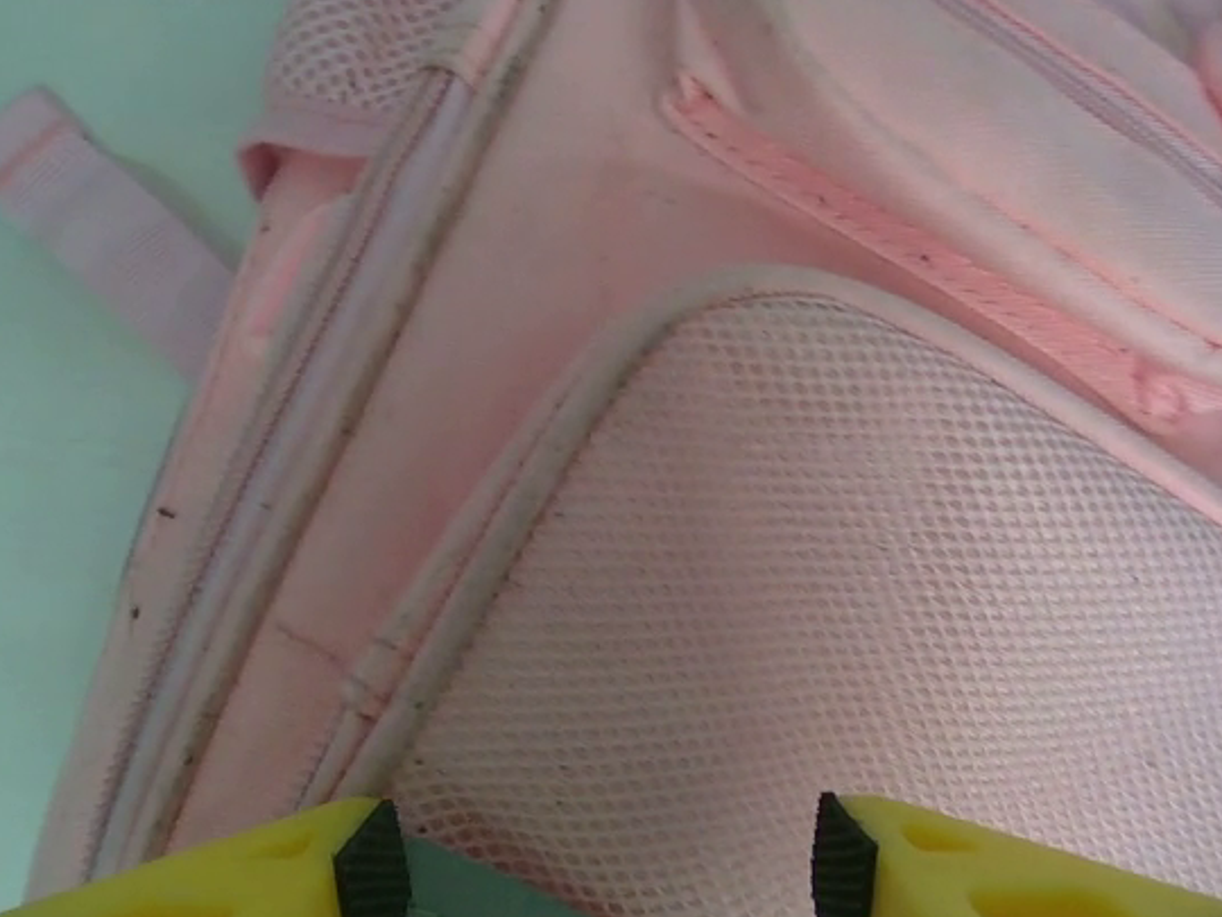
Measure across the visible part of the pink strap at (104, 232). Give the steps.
True size ≈ 2.7 cm
Edges: (71, 269), (151, 183)
Apparent size = √((151 − 71)² + (269 − 183)²) = 117 px
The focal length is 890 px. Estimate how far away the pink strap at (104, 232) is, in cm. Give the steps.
Distance = focal length × true size ÷ apparent size = 890 × 2.7 ÷ 117 = 20.5 cm
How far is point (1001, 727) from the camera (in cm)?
11.8
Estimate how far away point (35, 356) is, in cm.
20.0
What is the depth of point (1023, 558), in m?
0.119
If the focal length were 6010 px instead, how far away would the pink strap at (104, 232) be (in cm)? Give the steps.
Distance = focal length × true size ÷ apparent size = 6010 × 2.7 ÷ 117 = 138.7 cm
